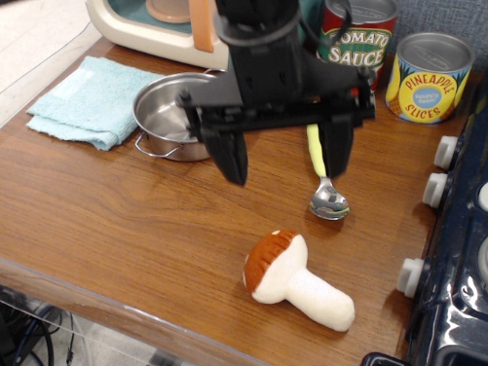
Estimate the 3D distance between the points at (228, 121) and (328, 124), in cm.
5.4
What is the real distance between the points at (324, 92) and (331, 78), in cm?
1.0
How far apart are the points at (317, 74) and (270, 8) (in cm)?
6.1
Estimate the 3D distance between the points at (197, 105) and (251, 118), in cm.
3.1
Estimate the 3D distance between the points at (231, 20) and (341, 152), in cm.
9.8
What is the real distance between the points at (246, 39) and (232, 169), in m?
0.096
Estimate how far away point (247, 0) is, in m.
0.250
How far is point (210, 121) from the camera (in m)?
0.318
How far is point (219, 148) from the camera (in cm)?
32.4
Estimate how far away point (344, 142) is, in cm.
31.2
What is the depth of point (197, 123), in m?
0.326
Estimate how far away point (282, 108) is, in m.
0.317
